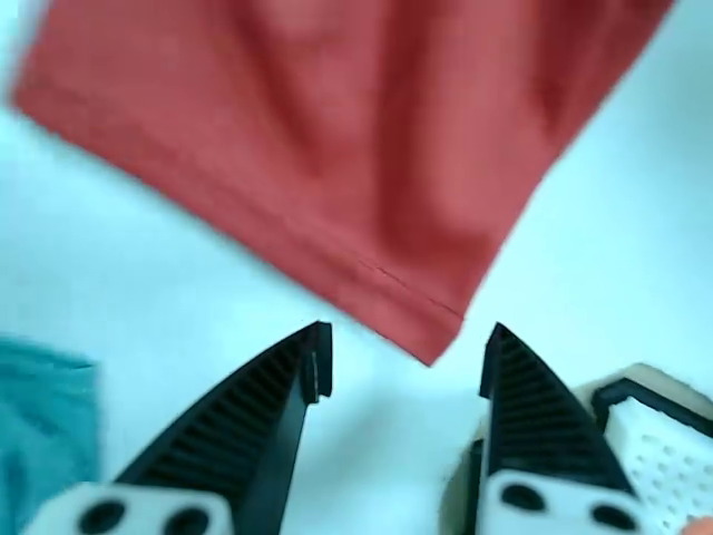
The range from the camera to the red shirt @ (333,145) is 16.1 cm.
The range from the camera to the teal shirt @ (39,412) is 19.3 cm.
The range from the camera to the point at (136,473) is 8.1 cm.
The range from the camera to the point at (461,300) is 18.5 cm.
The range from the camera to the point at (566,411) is 9.5 cm.
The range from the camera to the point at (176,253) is 17.5 cm.
